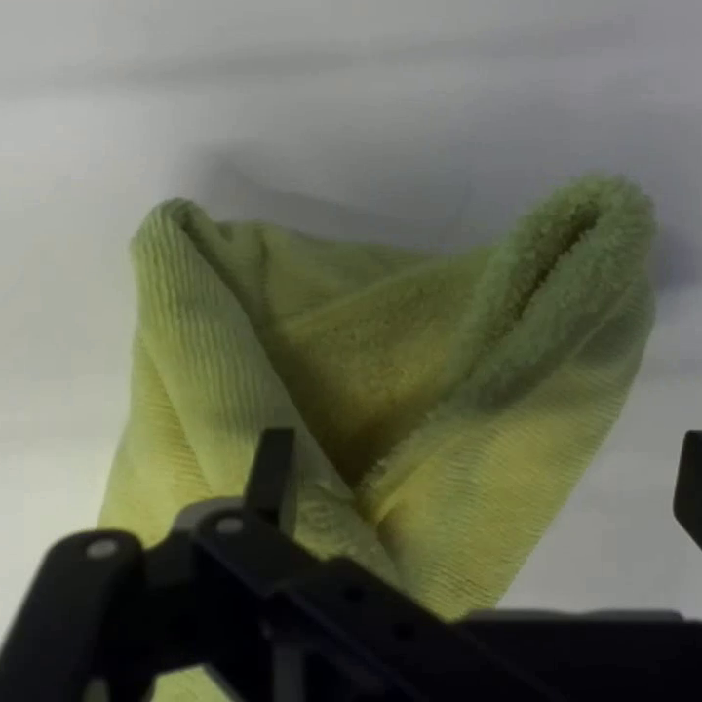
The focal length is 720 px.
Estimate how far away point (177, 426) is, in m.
0.186
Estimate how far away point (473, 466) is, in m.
0.188
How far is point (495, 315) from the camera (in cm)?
18.6
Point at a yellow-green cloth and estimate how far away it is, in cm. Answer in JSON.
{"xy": [441, 364], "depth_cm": 19.5}
